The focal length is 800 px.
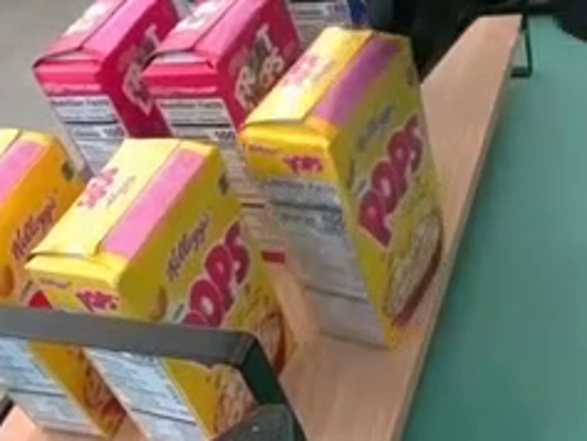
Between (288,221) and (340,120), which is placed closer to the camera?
(340,120)

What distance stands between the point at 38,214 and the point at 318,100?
0.404ft

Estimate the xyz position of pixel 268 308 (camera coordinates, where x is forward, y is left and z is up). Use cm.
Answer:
(35.6, 1.0, -3.9)

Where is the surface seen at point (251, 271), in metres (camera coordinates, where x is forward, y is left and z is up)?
(0.339, 0.017, -0.022)

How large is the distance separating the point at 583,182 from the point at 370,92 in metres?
0.218

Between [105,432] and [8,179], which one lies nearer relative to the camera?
[8,179]

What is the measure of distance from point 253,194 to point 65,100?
0.101 m

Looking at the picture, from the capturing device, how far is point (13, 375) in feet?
1.155

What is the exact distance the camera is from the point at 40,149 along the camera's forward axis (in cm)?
33.8

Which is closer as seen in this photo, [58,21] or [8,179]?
[8,179]

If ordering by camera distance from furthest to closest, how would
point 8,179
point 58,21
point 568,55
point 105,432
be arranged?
point 58,21, point 568,55, point 105,432, point 8,179

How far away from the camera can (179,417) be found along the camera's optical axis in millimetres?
319

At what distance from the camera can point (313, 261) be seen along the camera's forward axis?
0.339m

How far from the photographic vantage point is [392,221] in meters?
0.345

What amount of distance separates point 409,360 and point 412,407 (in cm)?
4.3

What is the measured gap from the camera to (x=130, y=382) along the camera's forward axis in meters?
0.313

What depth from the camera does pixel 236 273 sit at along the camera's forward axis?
12.92 inches

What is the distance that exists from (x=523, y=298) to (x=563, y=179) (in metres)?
0.097

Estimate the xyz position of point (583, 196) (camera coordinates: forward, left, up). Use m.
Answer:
(0.465, -0.172, 0.014)

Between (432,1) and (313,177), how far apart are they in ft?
0.279

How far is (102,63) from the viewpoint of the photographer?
389mm

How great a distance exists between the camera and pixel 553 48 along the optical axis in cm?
58.3

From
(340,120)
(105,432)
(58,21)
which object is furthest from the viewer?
(58,21)
